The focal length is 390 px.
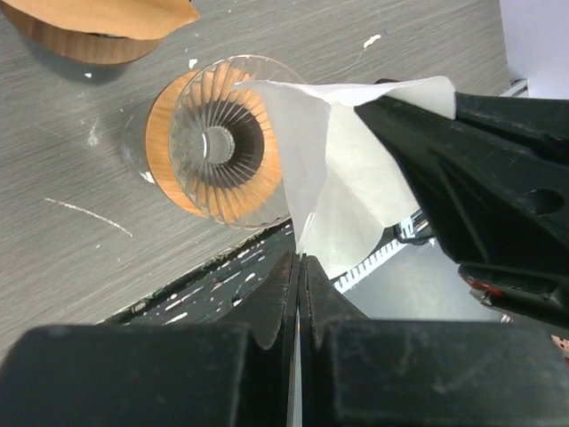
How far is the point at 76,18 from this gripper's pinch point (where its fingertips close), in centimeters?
12.9

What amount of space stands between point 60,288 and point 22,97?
6.60 inches

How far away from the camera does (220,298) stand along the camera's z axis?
1.427 feet

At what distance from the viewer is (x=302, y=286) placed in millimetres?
106

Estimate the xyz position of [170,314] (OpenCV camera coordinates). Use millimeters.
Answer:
(-120, 106, 409)

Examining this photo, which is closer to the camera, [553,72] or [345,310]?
[345,310]

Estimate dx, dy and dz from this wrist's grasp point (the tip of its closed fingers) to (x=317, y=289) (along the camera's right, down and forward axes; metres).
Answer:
(0.004, 0.001, -0.047)

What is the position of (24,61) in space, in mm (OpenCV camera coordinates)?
(-211, -123, 320)

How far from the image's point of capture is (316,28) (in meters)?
0.444

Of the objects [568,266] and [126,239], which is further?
[126,239]

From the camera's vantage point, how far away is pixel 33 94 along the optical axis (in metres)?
0.326

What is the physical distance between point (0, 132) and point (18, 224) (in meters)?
0.077

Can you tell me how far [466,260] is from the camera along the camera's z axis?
15.1cm

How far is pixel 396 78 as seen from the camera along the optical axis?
513 millimetres

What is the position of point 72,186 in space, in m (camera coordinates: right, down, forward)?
(-0.189, -0.024, 0.350)

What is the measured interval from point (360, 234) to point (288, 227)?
0.305m

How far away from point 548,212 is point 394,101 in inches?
2.58

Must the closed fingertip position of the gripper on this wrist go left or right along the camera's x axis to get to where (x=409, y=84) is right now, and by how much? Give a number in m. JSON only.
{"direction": "right", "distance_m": 0.041}

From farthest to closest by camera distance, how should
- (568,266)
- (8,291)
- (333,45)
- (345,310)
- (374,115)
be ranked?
(333,45) → (8,291) → (374,115) → (568,266) → (345,310)

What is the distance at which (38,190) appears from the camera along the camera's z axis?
1.109 ft

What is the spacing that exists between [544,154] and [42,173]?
365 mm

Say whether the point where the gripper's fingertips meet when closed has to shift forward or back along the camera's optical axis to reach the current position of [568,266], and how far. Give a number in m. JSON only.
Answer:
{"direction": "back", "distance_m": 0.042}

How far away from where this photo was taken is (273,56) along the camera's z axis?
1.389ft

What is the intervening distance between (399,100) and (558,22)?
2.024 feet

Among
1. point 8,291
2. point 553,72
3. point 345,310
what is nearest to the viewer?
point 345,310

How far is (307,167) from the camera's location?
14.5 cm
